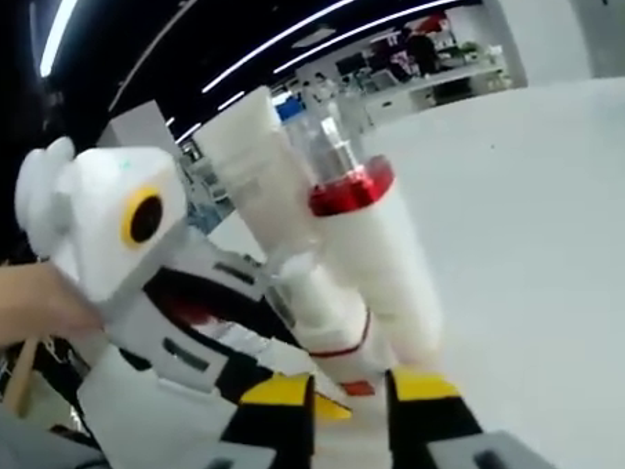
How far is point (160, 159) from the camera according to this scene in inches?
4.55

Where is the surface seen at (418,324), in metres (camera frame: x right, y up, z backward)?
(0.060, -0.052, -0.151)

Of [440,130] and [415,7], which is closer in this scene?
[440,130]

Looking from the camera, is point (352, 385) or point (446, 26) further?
point (446, 26)

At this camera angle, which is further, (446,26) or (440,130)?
(446,26)

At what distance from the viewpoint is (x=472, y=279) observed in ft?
0.67

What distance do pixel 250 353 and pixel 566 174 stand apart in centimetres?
41.0

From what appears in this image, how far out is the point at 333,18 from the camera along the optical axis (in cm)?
412.2

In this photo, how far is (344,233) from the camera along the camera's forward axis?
0.433ft

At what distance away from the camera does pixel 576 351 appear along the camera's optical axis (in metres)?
0.11

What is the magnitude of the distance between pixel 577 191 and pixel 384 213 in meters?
0.26

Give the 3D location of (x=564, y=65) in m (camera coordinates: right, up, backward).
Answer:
(2.000, 1.456, -1.372)

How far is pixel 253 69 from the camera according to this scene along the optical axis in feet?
15.70

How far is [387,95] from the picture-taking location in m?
2.16

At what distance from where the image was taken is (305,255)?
0.11m

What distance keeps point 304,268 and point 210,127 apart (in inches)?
3.98

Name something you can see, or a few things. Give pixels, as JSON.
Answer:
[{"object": "long white table", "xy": [603, 218]}]

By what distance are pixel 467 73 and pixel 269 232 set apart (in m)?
2.55
